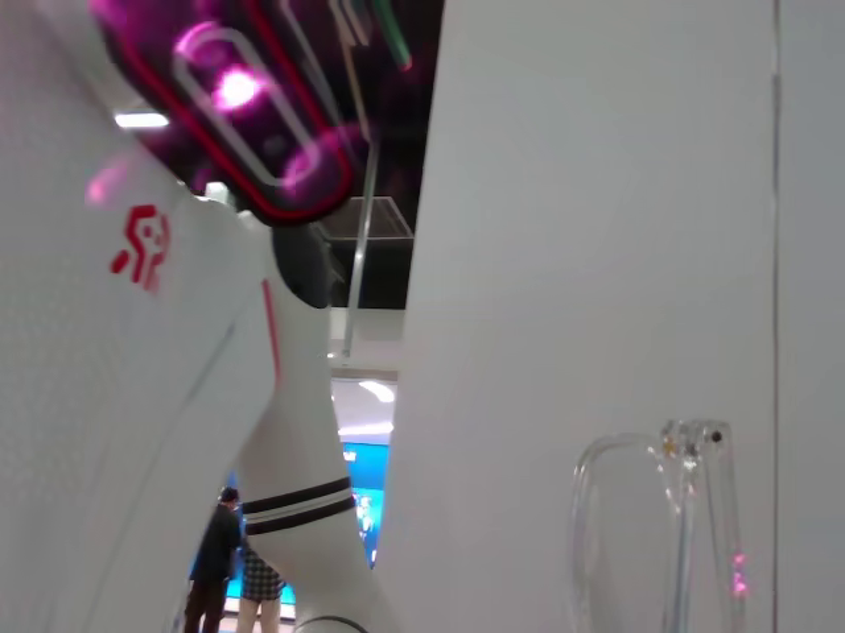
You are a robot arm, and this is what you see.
1. So how far away from us is the purple light at <239, 86> in this picture?
A: 868 mm B: 254 mm C: 383 mm D: 577 mm
B: 254 mm
2. What gripper opening do I need for the purple light at <239, 86>? Answer in millimeters.
15 mm
